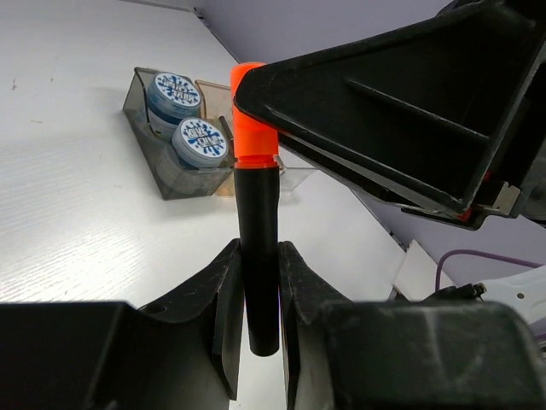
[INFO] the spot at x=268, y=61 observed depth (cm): 75.5
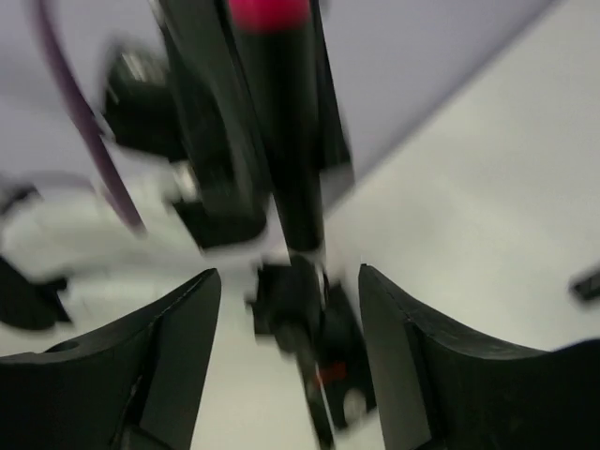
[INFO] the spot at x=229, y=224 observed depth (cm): 27.6
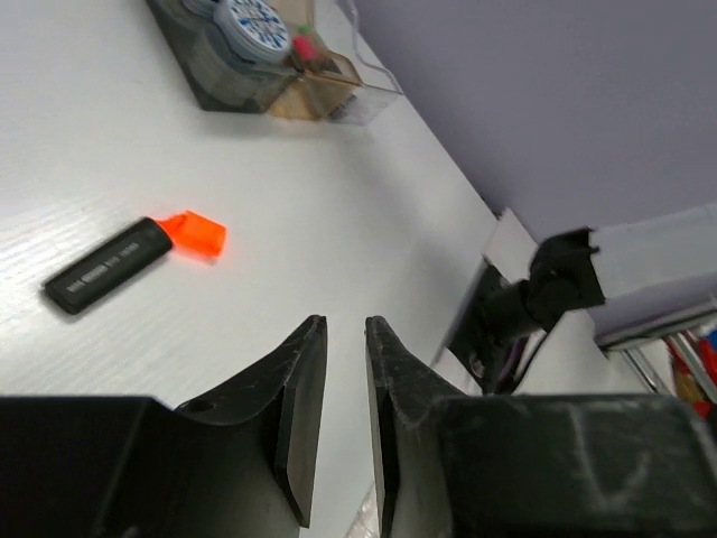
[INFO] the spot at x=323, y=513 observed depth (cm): 28.8
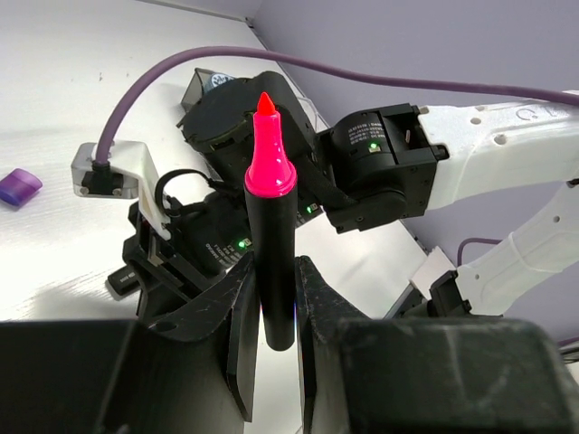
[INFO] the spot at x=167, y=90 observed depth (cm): 54.2
